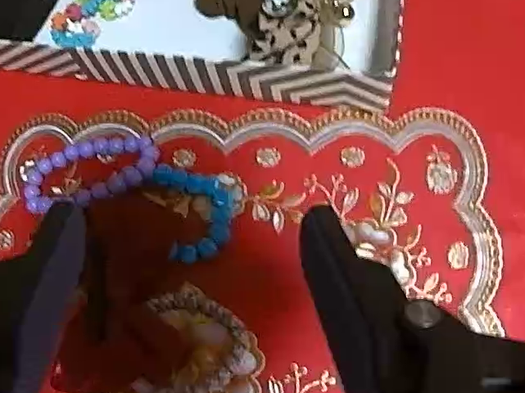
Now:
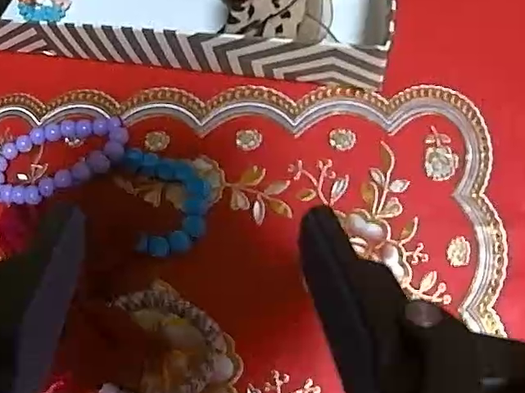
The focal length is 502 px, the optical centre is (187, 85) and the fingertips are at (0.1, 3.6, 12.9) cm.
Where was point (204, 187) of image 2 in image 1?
[228, 200]
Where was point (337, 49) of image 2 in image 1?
[349, 76]
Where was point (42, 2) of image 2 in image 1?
[74, 29]
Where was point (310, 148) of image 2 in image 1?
[324, 165]
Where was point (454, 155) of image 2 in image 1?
[453, 170]
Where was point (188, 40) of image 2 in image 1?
[215, 67]
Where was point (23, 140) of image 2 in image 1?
[57, 156]
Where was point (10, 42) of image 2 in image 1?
[43, 66]
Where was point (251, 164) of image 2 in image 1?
[270, 179]
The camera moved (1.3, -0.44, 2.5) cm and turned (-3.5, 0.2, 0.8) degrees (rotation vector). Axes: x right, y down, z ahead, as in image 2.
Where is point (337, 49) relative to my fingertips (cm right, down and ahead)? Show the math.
Match in image 1: (349, 76)
Lens distortion: too large to triangulate
Estimated depth ≈ 21.1 cm
Right of the camera ≈ 6.5 cm
Down from the camera ≈ -1.6 cm
From the fingertips = (right, down, depth) − fingertips = (6.5, -1.6, 21.1) − (0.1, 3.6, 12.9) = (6.4, -5.2, 8.2) cm
Between the fingers? no
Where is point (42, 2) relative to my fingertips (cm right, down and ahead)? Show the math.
Match in image 1: (74, 29)
Lens distortion: too large to triangulate
Estimated depth ≈ 31.0 cm
Right of the camera ≈ -9.3 cm
Down from the camera ≈ -5.4 cm
From the fingertips = (right, down, depth) − fingertips = (-9.3, -5.4, 31.0) − (0.1, 3.6, 12.9) = (-9.4, -9.0, 18.1) cm
Between the fingers? no
